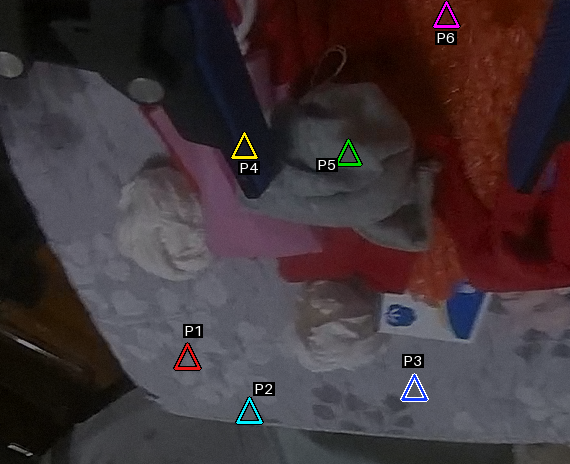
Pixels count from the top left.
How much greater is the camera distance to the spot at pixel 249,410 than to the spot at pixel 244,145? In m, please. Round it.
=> 0.32 m.
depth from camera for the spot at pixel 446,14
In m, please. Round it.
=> 0.12 m.
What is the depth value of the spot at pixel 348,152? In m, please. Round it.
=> 0.12 m.
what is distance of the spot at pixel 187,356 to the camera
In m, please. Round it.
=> 0.38 m.
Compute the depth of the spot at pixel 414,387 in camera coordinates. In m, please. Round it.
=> 0.35 m.
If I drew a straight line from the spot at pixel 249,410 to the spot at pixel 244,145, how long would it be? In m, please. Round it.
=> 0.36 m.
